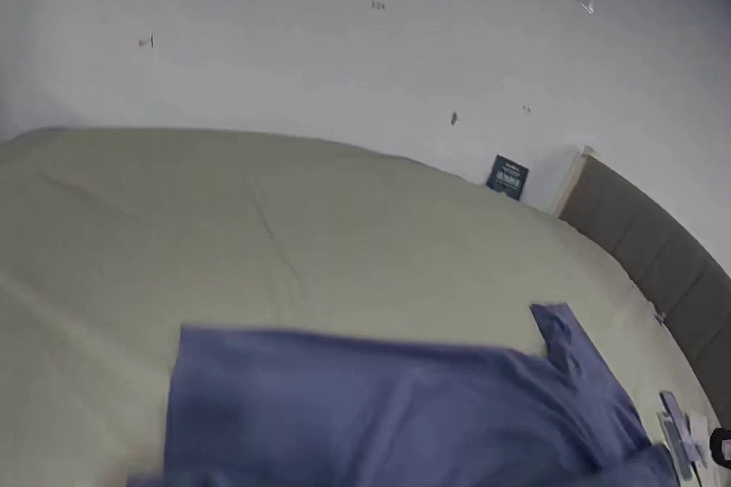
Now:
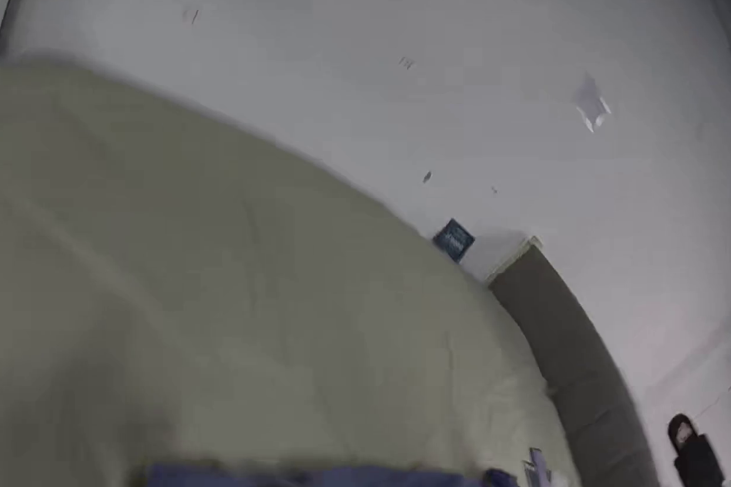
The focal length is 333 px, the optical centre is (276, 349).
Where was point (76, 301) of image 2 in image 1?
[50, 395]
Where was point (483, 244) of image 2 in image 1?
[540, 172]
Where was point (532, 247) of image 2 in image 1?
[588, 158]
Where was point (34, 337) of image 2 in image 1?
[15, 442]
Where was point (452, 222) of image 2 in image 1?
[499, 158]
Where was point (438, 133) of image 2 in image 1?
[441, 73]
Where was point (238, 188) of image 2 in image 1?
[228, 210]
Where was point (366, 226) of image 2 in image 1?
[399, 196]
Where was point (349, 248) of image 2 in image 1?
[380, 228]
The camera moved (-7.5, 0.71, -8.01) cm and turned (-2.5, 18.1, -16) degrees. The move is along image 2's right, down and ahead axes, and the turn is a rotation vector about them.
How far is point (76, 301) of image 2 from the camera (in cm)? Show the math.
In image 1: (50, 395)
Lens distortion: too large to triangulate
Depth: about 23.2 cm
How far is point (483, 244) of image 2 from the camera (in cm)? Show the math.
In image 1: (540, 172)
Lens distortion: too large to triangulate
Depth: about 125.5 cm
